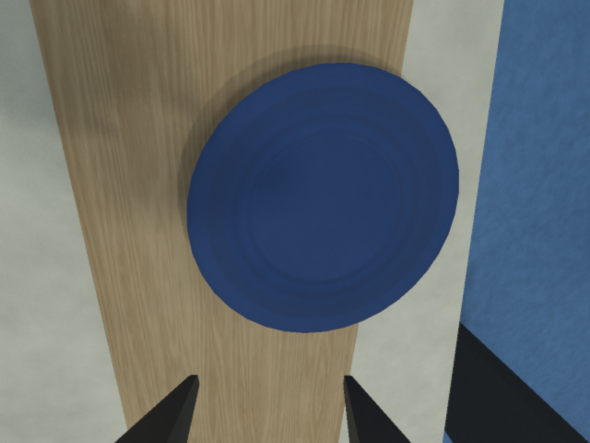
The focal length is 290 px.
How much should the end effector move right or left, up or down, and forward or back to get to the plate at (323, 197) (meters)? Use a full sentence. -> Getting the fingertips onto the plate requires moving 0.033 m to the right, 0.016 m up and 0.152 m forward.
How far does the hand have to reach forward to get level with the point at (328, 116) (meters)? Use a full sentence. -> For the fingertips to be even with the point at (328, 116), the arm must advance 0.153 m.
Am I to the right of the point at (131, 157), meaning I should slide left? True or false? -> True
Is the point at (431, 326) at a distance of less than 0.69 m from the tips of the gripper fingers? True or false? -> True
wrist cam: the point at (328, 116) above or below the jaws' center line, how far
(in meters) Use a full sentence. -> The TCP, moving up or down in the tool frame to center on the point at (328, 116), needs to go 0.081 m up.
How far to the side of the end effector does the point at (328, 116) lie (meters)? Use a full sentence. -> To line the gripper up with the point at (328, 116), it needs to move 0.035 m to the right.
